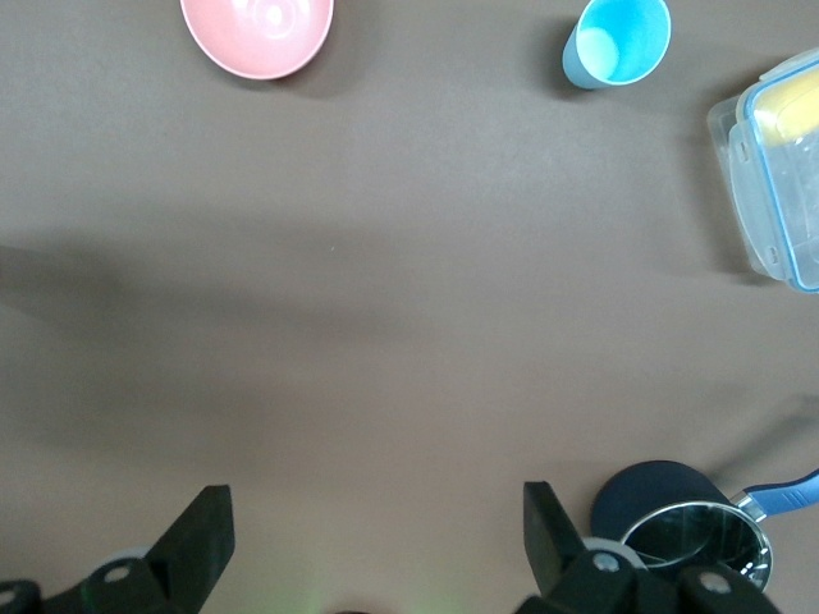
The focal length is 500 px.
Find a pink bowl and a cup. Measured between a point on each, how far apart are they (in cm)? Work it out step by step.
Pink bowl: at (260, 39), depth ≈ 46.7 cm
Cup: at (621, 37), depth ≈ 45.5 cm
Gap in the image plane ≈ 33.8 cm
Depth gap = 46.7 − 45.5 = 1.2 cm
Total distance = √(gap in the image plane² + depth gap²) = √(33.8² + 1.2²) = 33.8 cm
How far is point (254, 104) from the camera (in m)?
0.496
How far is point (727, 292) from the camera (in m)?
0.531
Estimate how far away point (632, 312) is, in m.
0.540
